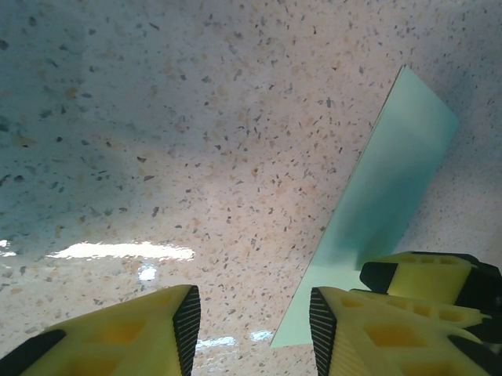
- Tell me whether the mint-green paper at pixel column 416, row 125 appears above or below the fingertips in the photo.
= above
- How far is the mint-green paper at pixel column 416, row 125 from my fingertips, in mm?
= 173
